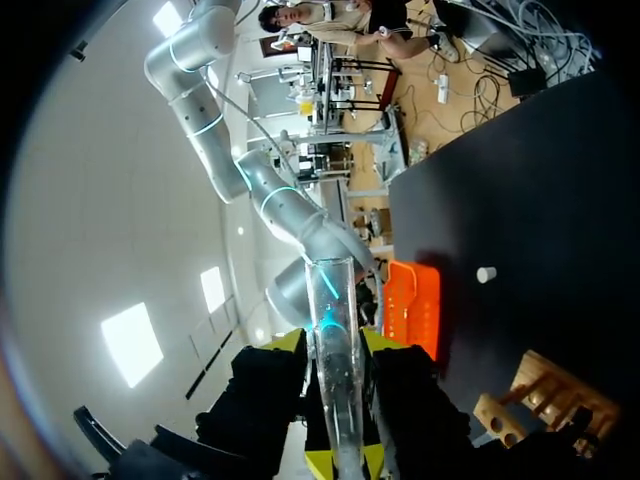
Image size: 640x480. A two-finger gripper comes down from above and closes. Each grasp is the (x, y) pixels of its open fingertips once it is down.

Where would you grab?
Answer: [[488, 259], [493, 287]]

